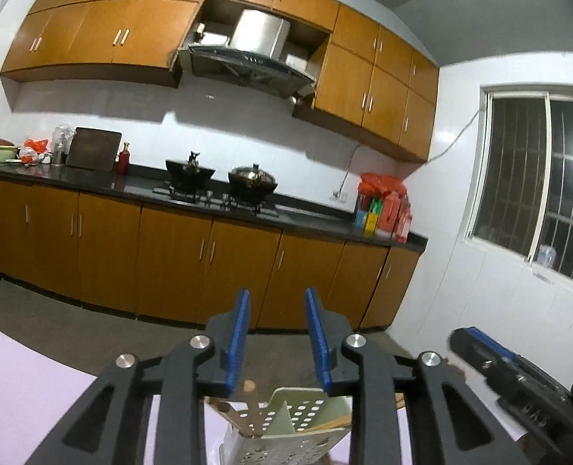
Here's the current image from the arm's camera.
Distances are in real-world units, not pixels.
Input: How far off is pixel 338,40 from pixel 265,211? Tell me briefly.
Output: Around 4.4 ft.
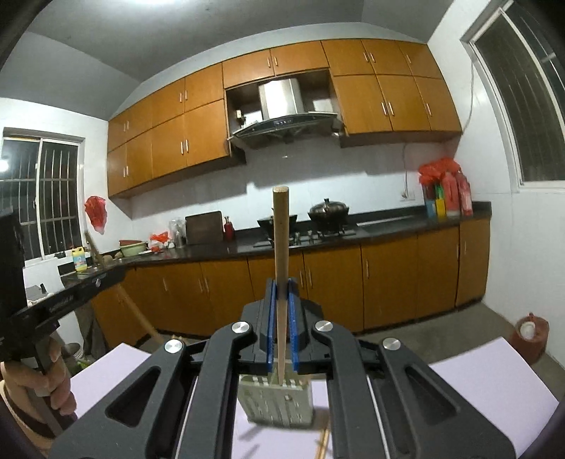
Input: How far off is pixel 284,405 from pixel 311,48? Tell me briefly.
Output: Around 7.2 ft.
